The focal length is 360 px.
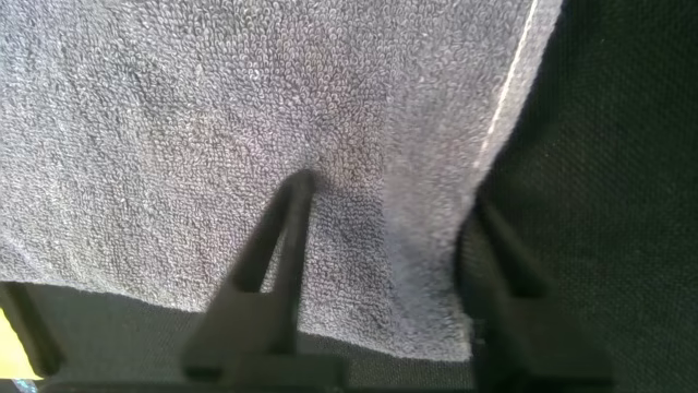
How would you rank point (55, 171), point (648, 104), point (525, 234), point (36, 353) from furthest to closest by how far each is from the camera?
1. point (36, 353)
2. point (55, 171)
3. point (525, 234)
4. point (648, 104)

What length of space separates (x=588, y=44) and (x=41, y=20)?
189 mm

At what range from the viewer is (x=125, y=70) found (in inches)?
5.23

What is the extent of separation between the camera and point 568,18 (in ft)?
0.332

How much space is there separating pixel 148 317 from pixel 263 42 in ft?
0.500

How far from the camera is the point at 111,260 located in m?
0.165

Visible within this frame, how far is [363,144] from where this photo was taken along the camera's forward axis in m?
0.122

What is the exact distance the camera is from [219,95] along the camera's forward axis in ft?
0.417

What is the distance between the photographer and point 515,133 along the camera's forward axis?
0.115 m

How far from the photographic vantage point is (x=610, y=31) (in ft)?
0.328

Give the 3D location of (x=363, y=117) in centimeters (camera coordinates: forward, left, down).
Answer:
(11.9, -0.6, -2.8)

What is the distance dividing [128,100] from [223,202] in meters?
0.053

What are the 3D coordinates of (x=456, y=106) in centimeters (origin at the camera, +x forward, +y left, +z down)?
(10.9, -3.4, -2.9)

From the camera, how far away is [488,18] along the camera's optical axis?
0.100m

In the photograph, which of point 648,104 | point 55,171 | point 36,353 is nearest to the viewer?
point 648,104

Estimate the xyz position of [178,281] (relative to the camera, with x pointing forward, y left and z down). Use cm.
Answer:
(15.7, 7.5, 3.6)

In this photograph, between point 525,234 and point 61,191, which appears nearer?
point 525,234

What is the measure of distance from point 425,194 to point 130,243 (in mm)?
132

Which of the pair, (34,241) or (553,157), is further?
(34,241)

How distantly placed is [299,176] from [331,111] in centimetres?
2.5

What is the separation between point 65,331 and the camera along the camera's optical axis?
0.681 feet

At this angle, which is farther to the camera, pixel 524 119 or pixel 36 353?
pixel 36 353

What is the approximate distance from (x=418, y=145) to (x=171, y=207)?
0.102 metres
